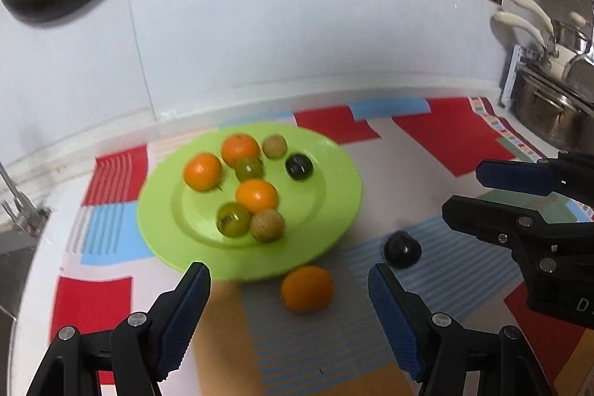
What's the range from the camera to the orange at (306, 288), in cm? 16.0 centimeters
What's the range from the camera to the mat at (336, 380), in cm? 13.5 centimeters
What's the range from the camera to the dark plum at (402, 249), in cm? 18.1 centimeters
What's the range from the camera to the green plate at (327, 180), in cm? 25.6 centimeters
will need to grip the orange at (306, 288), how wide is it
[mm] 35 millimeters
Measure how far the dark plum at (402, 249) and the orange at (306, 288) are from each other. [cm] 7.7 centimeters
